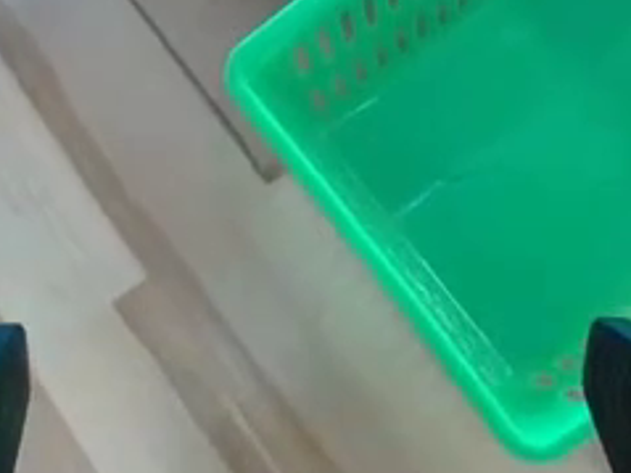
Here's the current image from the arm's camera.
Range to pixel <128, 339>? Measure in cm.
Pixel <128, 339> sits about 24.6 centimeters away.
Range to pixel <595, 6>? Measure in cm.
Pixel <595, 6> sits about 24.7 centimeters away.
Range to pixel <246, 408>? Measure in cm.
Pixel <246, 408> sits about 24.0 centimeters away.
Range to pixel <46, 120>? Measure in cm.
Pixel <46, 120> sits about 26.0 centimeters away.
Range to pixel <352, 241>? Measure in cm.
Pixel <352, 241> sits about 18.7 centimeters away.
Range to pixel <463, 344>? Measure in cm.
Pixel <463, 344> sits about 19.2 centimeters away.
